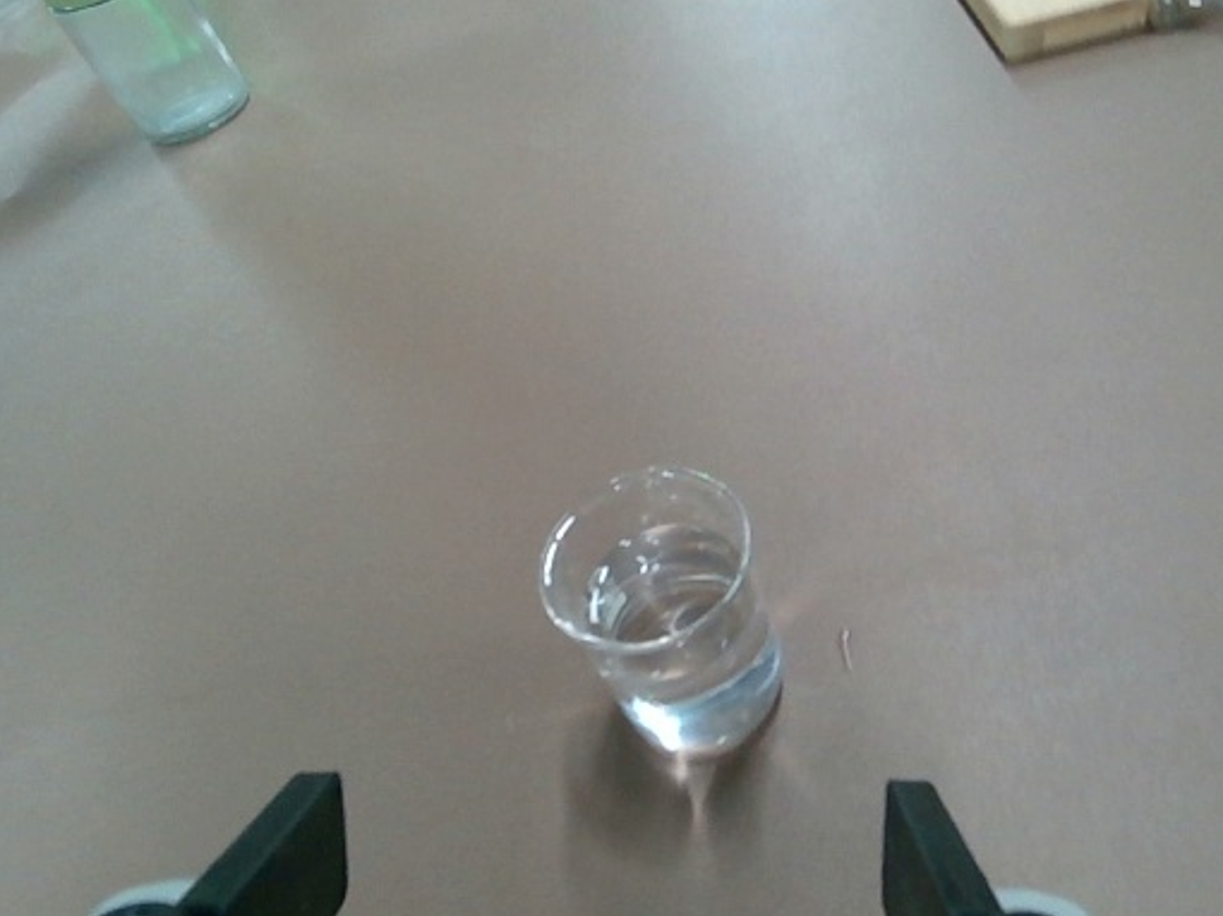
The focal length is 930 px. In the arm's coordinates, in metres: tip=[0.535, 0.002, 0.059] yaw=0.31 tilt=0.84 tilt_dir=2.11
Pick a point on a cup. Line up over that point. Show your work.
Cup: pixel (648, 564)
Going straight down, the gripper lands at: (706, 896)
Error right in the picture ~ -0.009 m
Error up in the picture ~ 0.081 m
Picture right, in the arm's axes = (cos(yaw), sin(yaw)) = (cos(0.31), sin(0.31)) = (0.952, 0.305)
Picture up, in the arm's axes = (-sin(yaw), cos(yaw)) = (-0.305, 0.952)
Move = error right * picture right + error up * picture up = -0.009 * (0.952, 0.305) + 0.081 * (-0.305, 0.952) = (-0.033, 0.074) m
Target = tip + move = (0.535, 0.002) + (-0.033, 0.074) = (0.502, 0.076) m
Distance to move = sqrt((-0.033)**2 + 0.074**2) = 0.081 m
Lined up before the move (within 0.02 m)? 0.081 >= 0.02, so no
